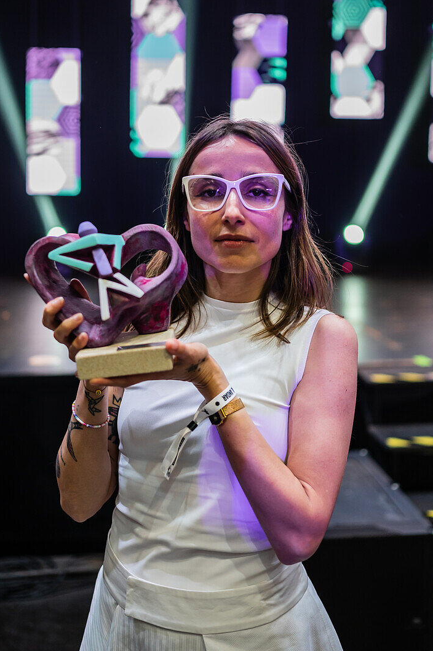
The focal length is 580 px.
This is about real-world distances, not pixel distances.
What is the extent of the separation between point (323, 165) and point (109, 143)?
6.66ft

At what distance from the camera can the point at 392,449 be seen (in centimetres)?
238

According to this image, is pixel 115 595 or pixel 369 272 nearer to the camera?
pixel 115 595

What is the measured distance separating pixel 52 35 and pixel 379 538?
4.93m

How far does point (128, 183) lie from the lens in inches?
212

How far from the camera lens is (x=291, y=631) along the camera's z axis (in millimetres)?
997

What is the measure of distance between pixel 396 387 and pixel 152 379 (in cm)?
189

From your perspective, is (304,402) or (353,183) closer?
(304,402)

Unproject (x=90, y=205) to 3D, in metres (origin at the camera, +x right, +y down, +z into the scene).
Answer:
(-1.17, -1.12, 5.41)

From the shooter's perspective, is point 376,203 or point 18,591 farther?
point 376,203

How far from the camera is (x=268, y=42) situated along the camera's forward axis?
519 centimetres

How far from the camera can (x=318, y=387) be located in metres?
1.00

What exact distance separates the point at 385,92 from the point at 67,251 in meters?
5.29

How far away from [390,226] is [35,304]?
11.6ft

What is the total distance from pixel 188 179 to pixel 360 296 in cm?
387

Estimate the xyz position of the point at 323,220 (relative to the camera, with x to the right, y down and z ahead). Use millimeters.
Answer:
(1019, -996, 5526)

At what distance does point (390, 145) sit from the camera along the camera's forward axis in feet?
18.2

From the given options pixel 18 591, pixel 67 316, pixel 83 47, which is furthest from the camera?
pixel 83 47

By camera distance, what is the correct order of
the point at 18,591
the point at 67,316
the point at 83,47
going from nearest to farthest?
the point at 67,316 < the point at 18,591 < the point at 83,47

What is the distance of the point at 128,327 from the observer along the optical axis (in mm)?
1152

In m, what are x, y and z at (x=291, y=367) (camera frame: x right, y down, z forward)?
(0.13, 0.07, 1.03)

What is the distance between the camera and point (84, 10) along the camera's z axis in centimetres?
497

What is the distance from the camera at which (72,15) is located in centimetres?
495
